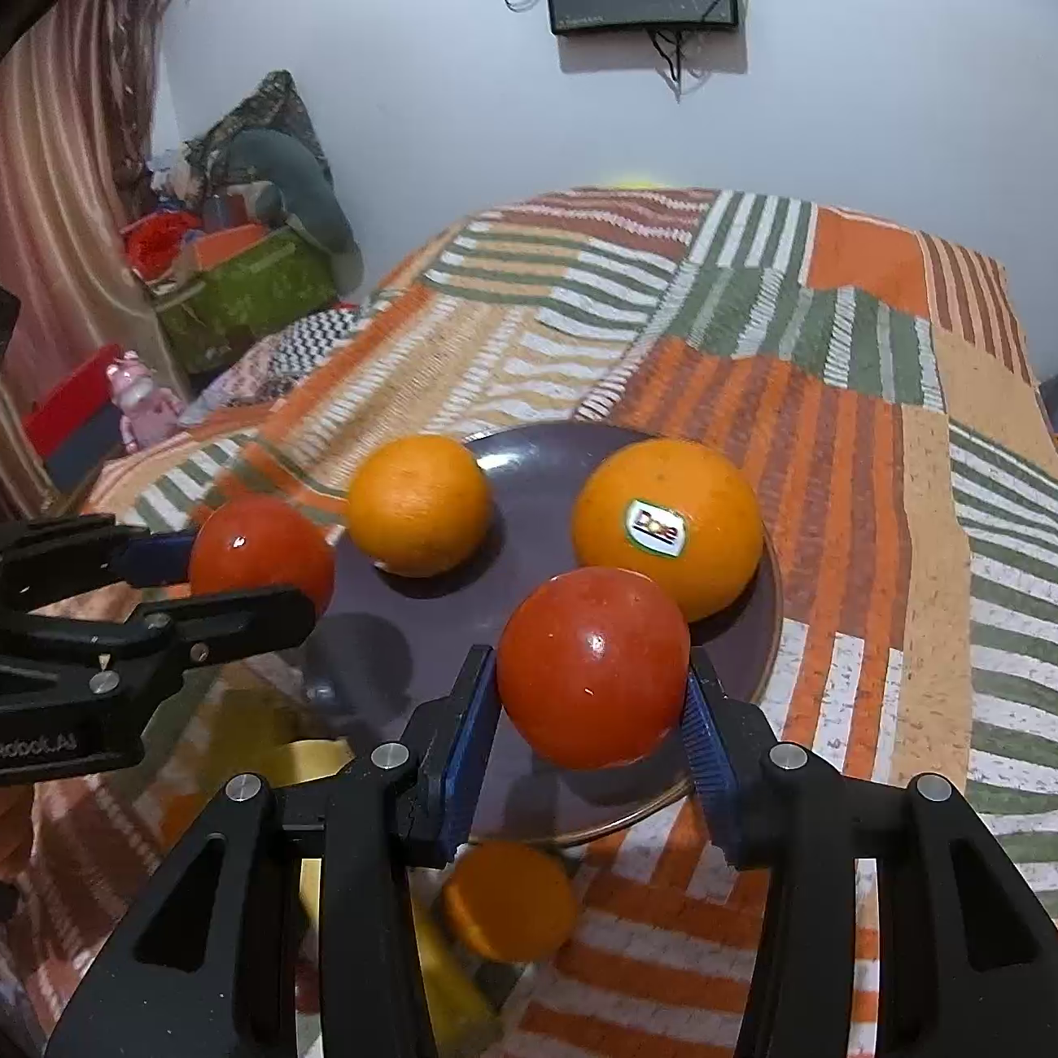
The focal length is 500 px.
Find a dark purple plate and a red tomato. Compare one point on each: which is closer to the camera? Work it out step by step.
Dark purple plate: pixel (387, 648), depth ≈ 19.5 cm
Red tomato: pixel (596, 648), depth ≈ 9.5 cm
Comparison: 9.5 < 19.5
Answer: red tomato
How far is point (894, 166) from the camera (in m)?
0.708
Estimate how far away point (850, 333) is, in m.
0.303
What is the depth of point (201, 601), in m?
0.098
